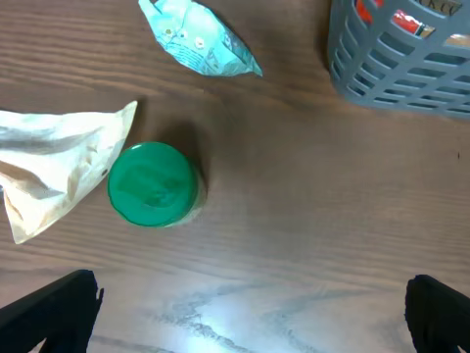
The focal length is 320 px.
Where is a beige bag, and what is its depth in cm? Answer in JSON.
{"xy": [35, 162], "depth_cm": 27.7}
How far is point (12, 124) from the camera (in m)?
0.324
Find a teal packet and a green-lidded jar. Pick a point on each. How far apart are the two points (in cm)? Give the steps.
Teal packet: at (200, 39), depth ≈ 30.4 cm
Green-lidded jar: at (153, 184), depth ≈ 24.1 cm
Offset in the image plane ≈ 14.0 cm
Depth offset = 30.4 - 24.1 = 6.3 cm
Straight-line distance = √(offset in the image plane² + depth offset²) = √(14.0² + 6.3²) = 15.4 cm
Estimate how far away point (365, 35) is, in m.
0.207
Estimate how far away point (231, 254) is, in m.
0.317
